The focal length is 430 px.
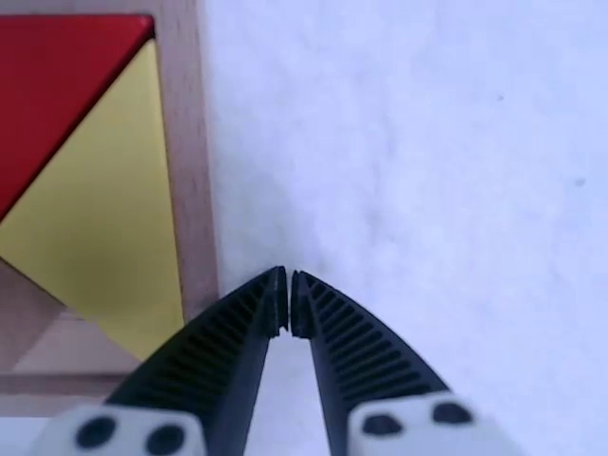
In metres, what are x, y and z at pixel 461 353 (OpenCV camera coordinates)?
(0.044, 0.038, 0.130)

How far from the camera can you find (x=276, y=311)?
0.367ft

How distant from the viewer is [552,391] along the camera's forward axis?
135 mm

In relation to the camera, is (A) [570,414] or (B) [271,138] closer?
(B) [271,138]

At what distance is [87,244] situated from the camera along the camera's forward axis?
109 millimetres

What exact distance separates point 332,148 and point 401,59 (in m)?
0.03

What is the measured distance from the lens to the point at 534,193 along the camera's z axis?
112 mm

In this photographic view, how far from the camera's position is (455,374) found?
0.435ft

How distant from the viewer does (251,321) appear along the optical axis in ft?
0.34

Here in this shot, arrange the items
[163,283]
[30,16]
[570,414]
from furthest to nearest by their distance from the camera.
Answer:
[570,414] > [163,283] > [30,16]

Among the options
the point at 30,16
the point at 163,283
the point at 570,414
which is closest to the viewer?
the point at 30,16

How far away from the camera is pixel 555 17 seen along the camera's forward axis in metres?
0.10

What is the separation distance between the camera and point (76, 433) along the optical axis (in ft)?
0.23

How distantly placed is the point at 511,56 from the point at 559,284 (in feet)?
0.21

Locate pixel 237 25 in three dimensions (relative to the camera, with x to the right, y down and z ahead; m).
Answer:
(-0.017, -0.046, 0.098)

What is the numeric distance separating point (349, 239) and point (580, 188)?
6.1cm

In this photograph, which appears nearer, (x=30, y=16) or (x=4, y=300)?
(x=30, y=16)

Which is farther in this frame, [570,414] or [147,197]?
[570,414]

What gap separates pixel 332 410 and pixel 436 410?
0.072 ft

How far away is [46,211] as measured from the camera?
0.10 metres

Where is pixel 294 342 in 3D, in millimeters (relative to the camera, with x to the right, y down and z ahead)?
(-6, 35, 130)

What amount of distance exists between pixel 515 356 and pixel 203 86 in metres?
0.12

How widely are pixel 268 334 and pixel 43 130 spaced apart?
72 mm
